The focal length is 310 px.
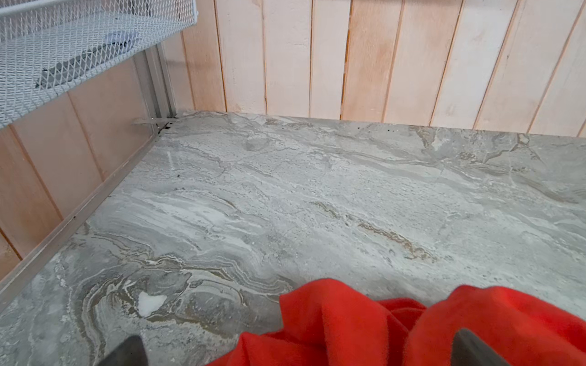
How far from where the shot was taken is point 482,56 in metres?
0.407

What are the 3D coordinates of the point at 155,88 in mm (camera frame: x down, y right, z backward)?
(-135, -210, -473)

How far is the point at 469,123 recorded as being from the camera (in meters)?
0.456

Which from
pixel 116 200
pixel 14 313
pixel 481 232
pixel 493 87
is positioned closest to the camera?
pixel 14 313

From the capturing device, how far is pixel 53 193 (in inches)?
13.55

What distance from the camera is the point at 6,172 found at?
293 millimetres

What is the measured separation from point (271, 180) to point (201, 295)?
0.141m

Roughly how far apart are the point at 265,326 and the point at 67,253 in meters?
0.183

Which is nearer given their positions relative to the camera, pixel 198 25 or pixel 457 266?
pixel 457 266

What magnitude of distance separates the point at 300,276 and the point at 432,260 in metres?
0.112

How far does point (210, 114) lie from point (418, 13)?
31.5 cm

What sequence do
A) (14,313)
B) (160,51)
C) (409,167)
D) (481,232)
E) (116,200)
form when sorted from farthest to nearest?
1. (160,51)
2. (409,167)
3. (116,200)
4. (481,232)
5. (14,313)

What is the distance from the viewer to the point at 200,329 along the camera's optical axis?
0.216 m

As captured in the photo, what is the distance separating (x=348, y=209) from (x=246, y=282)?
12.1 centimetres

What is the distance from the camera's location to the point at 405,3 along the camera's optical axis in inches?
15.27

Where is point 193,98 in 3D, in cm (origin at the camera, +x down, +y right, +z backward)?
(-12.8, -16.2, -50.1)

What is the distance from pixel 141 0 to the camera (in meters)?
0.248

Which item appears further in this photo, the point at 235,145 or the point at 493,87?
the point at 493,87

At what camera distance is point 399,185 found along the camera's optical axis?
13.23 inches

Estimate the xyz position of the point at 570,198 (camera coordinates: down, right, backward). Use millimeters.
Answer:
(15, 294, -321)

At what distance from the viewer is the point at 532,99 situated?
0.426 metres

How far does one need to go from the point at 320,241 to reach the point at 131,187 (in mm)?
208

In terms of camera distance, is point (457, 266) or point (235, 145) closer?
point (457, 266)
